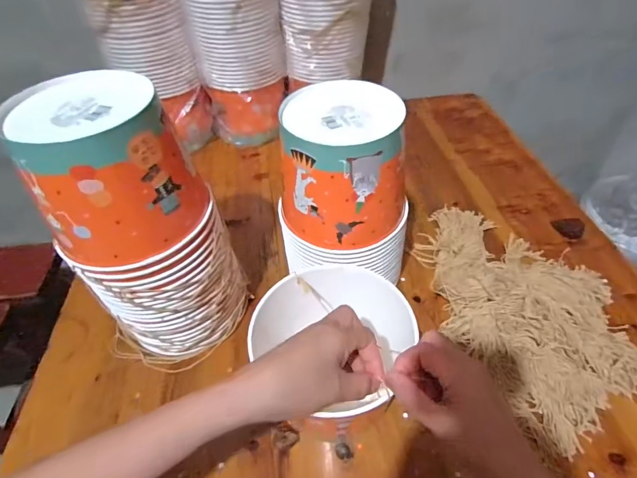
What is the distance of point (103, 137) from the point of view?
318 millimetres

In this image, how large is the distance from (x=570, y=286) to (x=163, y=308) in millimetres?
524

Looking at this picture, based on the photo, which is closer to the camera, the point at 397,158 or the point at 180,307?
the point at 397,158

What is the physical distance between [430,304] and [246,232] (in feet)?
1.09

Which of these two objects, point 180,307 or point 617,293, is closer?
point 180,307

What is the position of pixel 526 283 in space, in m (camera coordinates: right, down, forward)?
(0.285, 0.061, 0.512)

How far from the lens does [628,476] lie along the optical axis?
38.3 centimetres

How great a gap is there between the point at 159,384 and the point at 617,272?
2.163 ft

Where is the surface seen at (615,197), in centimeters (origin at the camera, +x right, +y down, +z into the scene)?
(90.4, -12.7, 112.6)

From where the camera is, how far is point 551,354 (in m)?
0.45

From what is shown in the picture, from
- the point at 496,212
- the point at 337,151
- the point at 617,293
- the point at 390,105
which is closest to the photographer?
the point at 337,151

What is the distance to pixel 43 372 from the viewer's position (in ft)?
1.70

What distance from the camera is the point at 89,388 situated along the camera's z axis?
49.9 cm

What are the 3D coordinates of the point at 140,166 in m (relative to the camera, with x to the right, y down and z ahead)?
(-0.159, -0.064, 0.347)

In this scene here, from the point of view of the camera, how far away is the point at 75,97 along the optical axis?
373 mm

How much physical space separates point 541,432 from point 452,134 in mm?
608

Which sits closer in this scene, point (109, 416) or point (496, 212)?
point (109, 416)

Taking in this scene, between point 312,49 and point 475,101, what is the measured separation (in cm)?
47.8

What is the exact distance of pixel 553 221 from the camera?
0.61 meters

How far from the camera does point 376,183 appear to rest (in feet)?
1.29

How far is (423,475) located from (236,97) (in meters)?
0.73

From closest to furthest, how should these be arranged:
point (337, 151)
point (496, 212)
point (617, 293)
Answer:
point (337, 151)
point (617, 293)
point (496, 212)

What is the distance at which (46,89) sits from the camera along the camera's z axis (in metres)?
0.38
